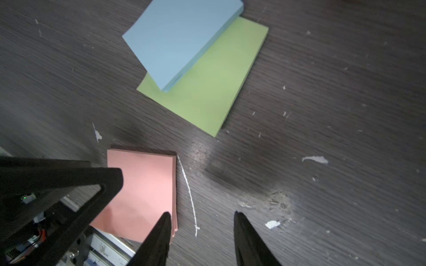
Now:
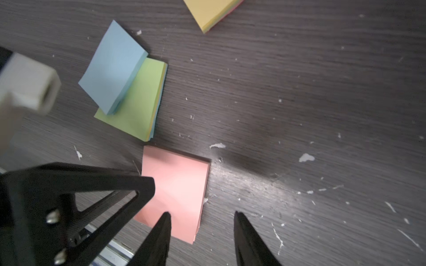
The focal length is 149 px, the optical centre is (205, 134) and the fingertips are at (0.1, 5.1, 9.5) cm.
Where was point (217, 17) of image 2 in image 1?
out of view
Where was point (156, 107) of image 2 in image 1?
[238, 92]
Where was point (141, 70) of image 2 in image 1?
[223, 36]
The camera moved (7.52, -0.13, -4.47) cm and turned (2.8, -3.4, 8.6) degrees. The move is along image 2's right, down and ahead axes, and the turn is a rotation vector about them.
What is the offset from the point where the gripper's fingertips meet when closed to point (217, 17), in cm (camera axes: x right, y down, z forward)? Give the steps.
Same point in image 1: out of view, so can't triangulate
Depth by eye ≈ 11.7 cm
Right of the camera ≈ 1.0 cm
Down from the camera ≈ -8.6 cm
Offset = (right, down, depth) - fingertips = (1.0, -8.6, 11.7) - (0.1, 5.1, 9.5) = (0.9, -13.7, 2.2) cm
Between the fingers? no
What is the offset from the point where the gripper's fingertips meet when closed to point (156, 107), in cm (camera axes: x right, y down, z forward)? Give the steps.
Same point in image 1: (238, 92)
Lens distortion: small
Without the rotation = (238, 92) rotated by (-2.8, 3.4, -8.6) degrees = (241, 94)
Disparity in x = 241 - 156 = 85 px
Pixels from centre = 241 - 205 = 36 px
Depth = (focal length · move right - pixels from centre · move ahead) / disparity = (149 · 7.52 - 36 · (-4.47)) / 85 = (1120.48 - (-160.92)) / 85 = 1281.4 / 85 = 15.1 cm
Right of the camera ≈ -4.9 cm
Down from the camera ≈ -2.5 cm
Offset = (right, down, depth) - fingertips = (-4.9, -2.5, 15.1) - (0.1, 5.1, 9.5) = (-5.0, -7.6, 5.6) cm
Between the fingers? no
